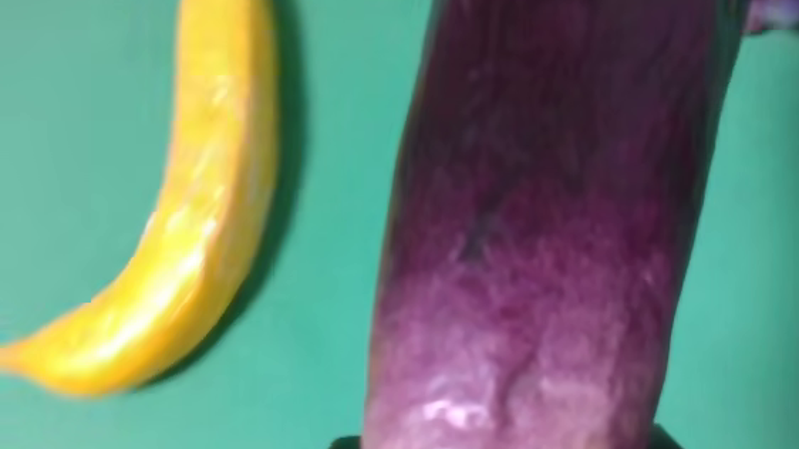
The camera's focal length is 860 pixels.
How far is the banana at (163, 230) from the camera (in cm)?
31.7
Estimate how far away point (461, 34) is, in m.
0.094
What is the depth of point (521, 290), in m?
0.091
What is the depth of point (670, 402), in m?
0.292
